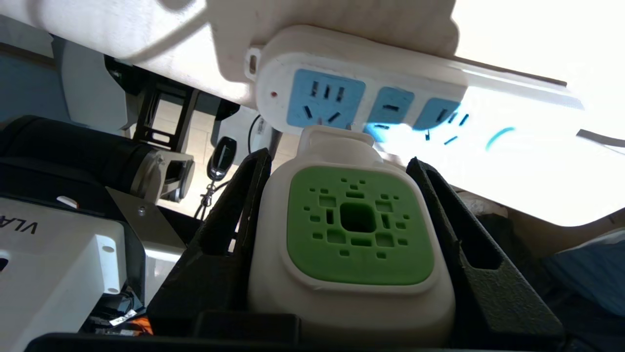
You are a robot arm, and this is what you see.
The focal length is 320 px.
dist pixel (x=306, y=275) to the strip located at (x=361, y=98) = 11.6 centimeters
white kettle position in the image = not visible
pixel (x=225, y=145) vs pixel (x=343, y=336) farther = pixel (x=225, y=145)
